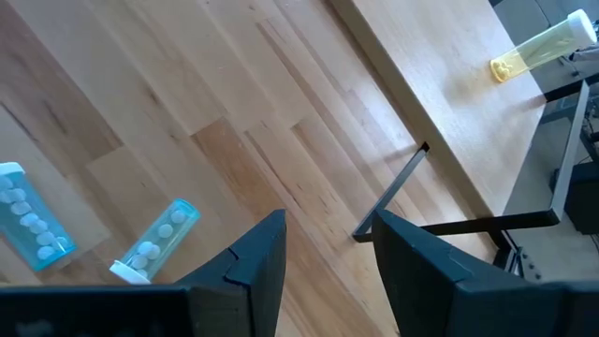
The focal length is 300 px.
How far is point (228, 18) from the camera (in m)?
0.31
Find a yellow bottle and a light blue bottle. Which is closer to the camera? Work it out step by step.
Yellow bottle: at (571, 36), depth ≈ 22.1 cm
Light blue bottle: at (136, 268), depth ≈ 20.0 cm
Comparison: 20.0 < 22.1
Closer to the camera: light blue bottle
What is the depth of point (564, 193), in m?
0.18
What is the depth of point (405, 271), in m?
0.08
